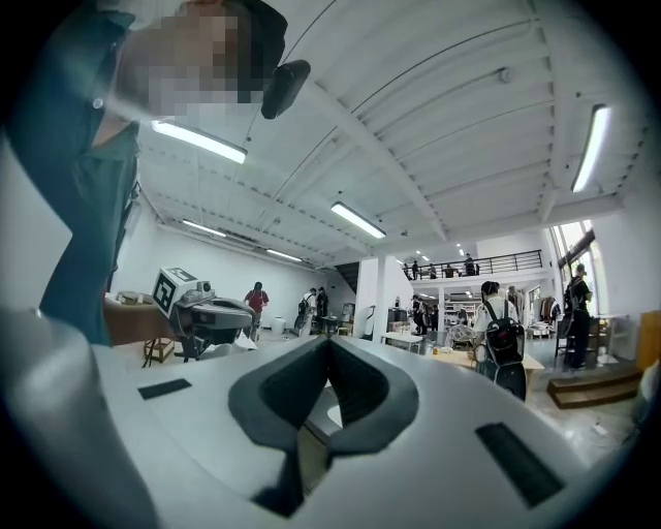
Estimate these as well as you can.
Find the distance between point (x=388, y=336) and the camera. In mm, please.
2810mm
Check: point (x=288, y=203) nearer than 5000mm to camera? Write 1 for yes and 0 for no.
1
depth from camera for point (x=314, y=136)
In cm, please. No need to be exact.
136cm
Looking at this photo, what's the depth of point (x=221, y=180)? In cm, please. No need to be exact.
204cm
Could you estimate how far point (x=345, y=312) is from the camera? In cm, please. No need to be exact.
545cm
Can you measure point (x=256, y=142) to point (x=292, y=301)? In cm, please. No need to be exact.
492cm
